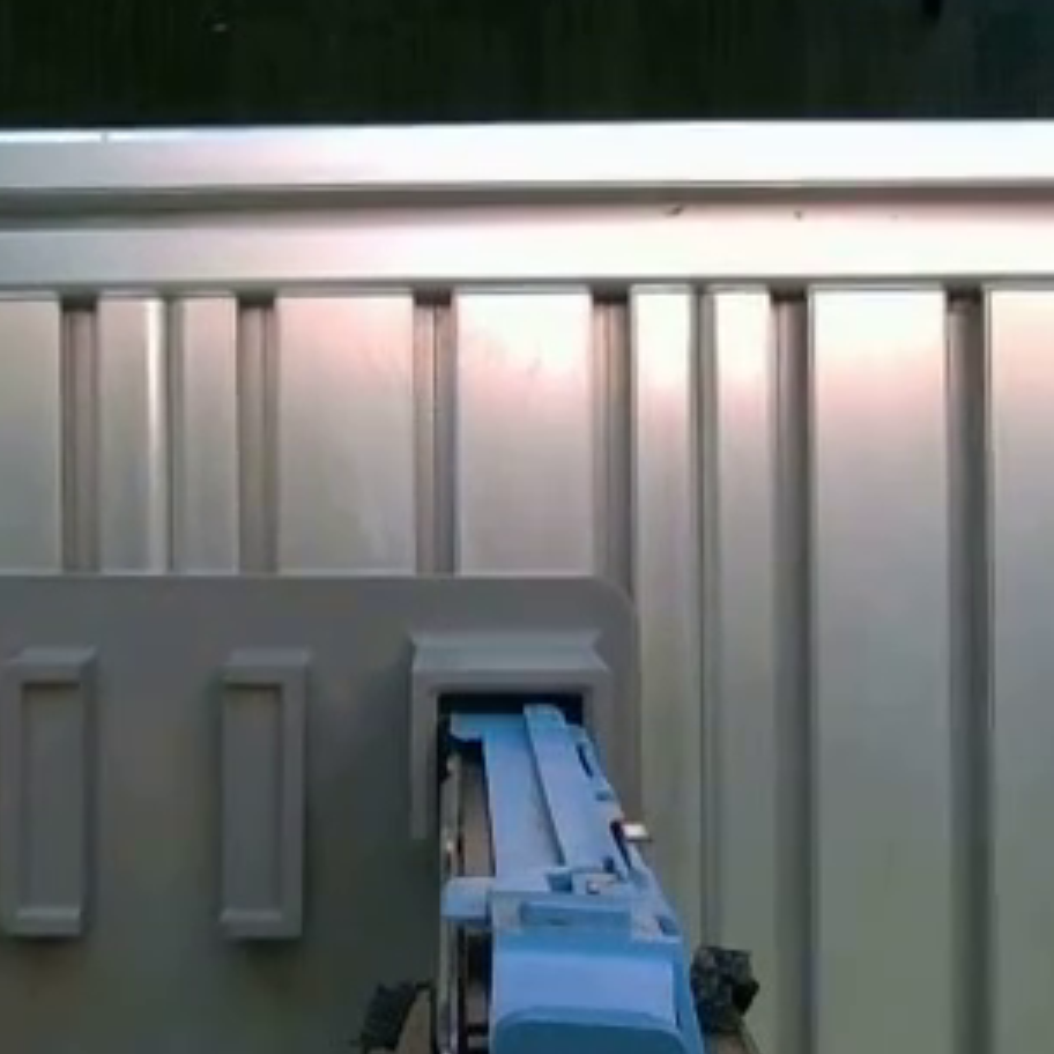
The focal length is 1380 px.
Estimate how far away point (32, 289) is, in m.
0.31
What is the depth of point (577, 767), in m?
0.21
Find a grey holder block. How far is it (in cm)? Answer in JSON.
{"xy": [265, 677], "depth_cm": 28.9}
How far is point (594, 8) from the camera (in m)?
1.14
